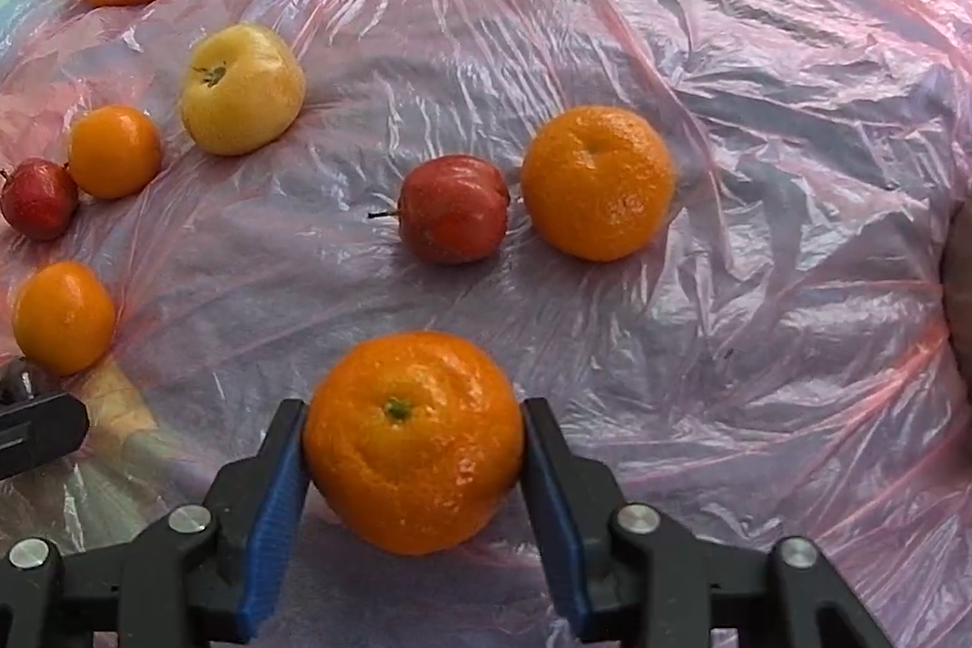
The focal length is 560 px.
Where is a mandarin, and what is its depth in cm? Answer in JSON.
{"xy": [413, 442], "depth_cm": 9.3}
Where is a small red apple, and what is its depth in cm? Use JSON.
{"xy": [454, 208], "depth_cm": 15.0}
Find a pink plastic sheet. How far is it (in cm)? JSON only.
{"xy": [748, 94], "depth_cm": 17.0}
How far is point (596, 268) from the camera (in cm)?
15.4
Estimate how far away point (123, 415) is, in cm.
14.9
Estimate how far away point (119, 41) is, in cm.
26.6
